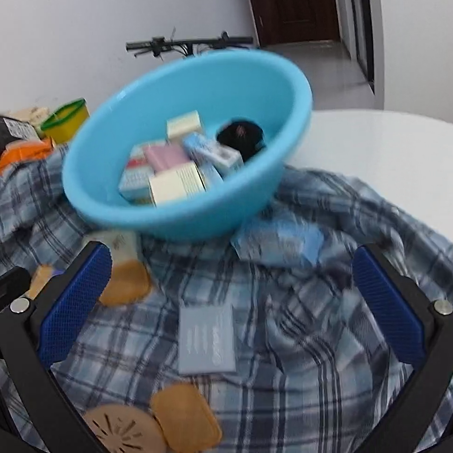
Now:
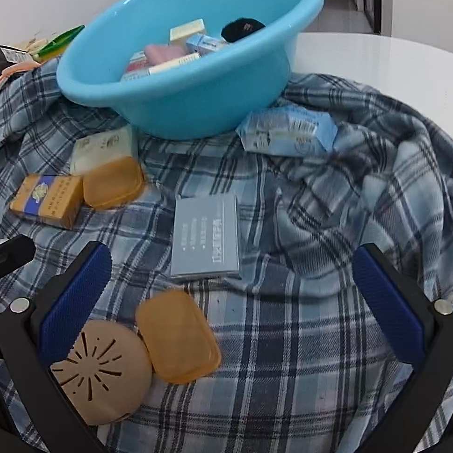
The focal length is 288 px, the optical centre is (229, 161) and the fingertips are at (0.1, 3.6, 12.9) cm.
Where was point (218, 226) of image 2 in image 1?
[217, 334]
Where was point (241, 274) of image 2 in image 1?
[237, 371]
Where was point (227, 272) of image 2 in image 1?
[226, 371]
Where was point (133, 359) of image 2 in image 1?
[150, 436]
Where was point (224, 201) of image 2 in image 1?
[221, 313]
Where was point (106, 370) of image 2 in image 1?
[128, 444]
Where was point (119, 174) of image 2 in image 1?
[127, 276]
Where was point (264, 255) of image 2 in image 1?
[256, 356]
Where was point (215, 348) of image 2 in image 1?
[216, 427]
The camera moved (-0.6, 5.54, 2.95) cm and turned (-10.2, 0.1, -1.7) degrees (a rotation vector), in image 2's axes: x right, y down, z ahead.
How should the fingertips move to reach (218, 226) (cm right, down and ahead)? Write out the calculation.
Same point in image 1: (217, 334)
Lens distortion: too large to triangulate
Estimated depth ≈ 19.4 cm
Right of the camera = (x − centre x) × depth ÷ focal length = (218 − 229) × 19.4 ÷ 288 = -0.7 cm
Down from the camera = (y − centre y) × depth ÷ focal length = (226 − 161) × 19.4 ÷ 288 = 4.4 cm
From the fingertips = (right, down, depth) − fingertips = (-0.7, 4.4, 19.4) − (0.1, 3.6, 12.9) = (-0.8, 0.8, 6.5) cm
If I closed now, would that point be between the fingertips? no
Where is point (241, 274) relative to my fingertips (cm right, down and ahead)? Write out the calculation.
Same point in image 1: (237, 371)
Lens distortion: too large to triangulate
Estimated depth ≈ 17.5 cm
Right of the camera ≈ 0.8 cm
Down from the camera ≈ 7.2 cm
From the fingertips = (right, down, depth) − fingertips = (0.8, 7.2, 17.5) − (0.1, 3.6, 12.9) = (0.7, 3.6, 4.6) cm
If I closed now, would that point be between the fingertips? no
